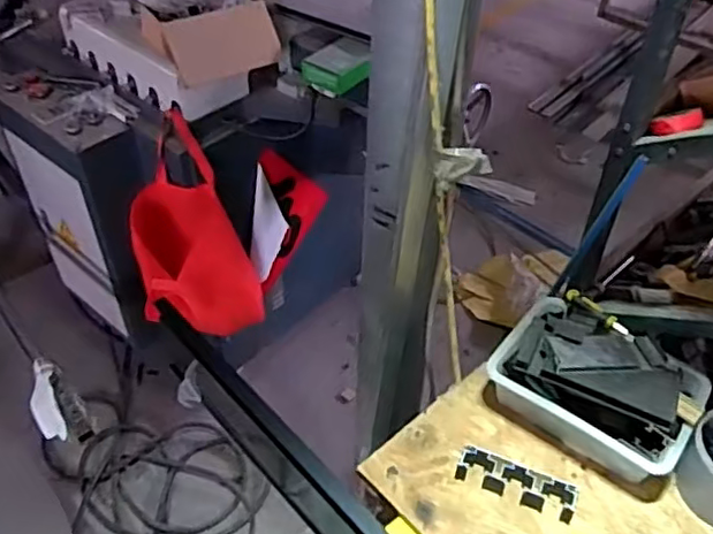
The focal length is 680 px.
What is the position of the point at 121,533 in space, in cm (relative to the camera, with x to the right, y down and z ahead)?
(-59.2, 67.2, 173.7)

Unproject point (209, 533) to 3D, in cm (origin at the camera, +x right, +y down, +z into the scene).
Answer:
(-37.1, 67.2, 173.2)

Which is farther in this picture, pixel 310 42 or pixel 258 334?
pixel 258 334

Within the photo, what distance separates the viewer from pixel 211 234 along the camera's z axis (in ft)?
4.70

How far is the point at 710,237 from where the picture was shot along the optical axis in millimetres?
990

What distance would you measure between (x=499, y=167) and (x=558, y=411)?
84.75 inches

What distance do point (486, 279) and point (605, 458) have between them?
157.9cm

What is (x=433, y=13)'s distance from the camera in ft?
2.05

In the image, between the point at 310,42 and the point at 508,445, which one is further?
the point at 310,42

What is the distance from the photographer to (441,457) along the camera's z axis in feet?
2.73

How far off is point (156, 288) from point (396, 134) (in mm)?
821

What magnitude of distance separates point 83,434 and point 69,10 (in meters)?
0.90

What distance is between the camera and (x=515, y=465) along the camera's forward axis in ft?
2.61

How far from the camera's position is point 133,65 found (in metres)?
1.41

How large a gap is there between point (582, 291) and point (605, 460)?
8.91 inches

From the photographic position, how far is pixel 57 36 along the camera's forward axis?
1604 mm

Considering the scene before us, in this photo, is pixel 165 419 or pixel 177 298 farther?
pixel 165 419

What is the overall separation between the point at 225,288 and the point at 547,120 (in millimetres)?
1843

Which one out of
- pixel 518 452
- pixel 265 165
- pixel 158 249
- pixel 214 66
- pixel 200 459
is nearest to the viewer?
pixel 518 452

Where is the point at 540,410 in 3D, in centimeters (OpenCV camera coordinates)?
(23.0, 17.9, 84.7)

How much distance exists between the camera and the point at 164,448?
1.92m

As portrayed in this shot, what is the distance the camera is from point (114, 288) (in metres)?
1.68

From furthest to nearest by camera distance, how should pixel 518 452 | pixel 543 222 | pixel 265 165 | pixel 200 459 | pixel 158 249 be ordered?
pixel 543 222 > pixel 200 459 > pixel 265 165 > pixel 158 249 > pixel 518 452
